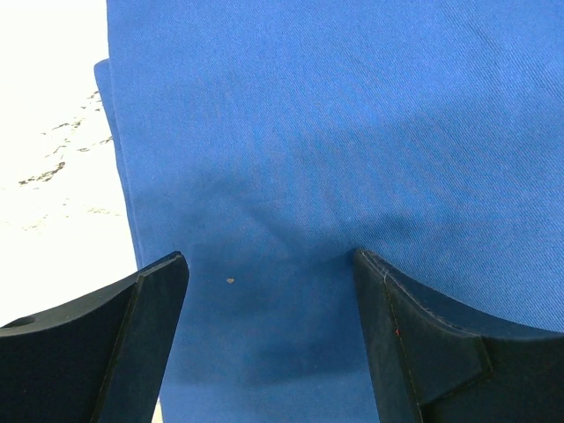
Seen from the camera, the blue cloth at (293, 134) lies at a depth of 15.3 centimeters.
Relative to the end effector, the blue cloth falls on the right.
